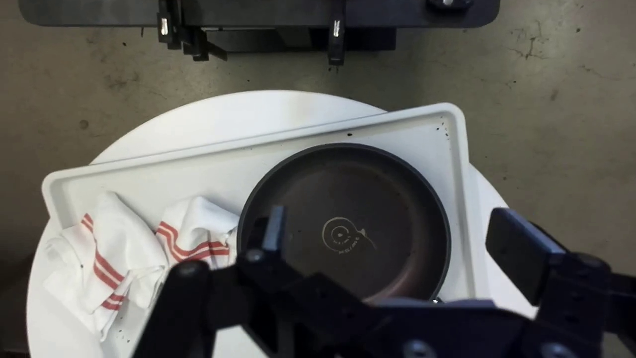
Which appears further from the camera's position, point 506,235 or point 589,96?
point 589,96

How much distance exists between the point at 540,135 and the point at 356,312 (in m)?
1.425

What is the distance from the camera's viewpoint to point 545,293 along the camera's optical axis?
0.096 m

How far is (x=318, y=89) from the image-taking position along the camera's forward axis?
1.302 metres

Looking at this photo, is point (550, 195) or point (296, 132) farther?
point (550, 195)

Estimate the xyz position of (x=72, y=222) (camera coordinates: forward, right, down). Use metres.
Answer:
(0.595, -0.400, 0.069)

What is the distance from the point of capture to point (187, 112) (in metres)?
0.560

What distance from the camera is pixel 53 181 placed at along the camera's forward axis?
568 mm

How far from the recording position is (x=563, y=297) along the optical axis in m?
0.093

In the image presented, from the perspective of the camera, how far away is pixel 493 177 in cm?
130.9

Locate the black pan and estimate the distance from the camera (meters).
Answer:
[337, 189], 0.572 meters

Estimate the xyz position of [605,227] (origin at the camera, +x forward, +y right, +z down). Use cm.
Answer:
(131.6, 103.8, 17.3)

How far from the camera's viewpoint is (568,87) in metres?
1.236

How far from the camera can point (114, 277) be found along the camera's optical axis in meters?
0.580

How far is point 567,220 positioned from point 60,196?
59.37 inches

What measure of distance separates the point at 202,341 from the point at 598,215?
1.605m

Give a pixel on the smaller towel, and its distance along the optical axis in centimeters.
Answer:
(198, 219), 51.5 centimeters

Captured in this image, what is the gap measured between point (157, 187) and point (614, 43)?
4.785 ft

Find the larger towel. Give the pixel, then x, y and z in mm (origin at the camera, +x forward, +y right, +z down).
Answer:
(114, 238), at (567, -317, 91)

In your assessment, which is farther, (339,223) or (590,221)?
(590,221)
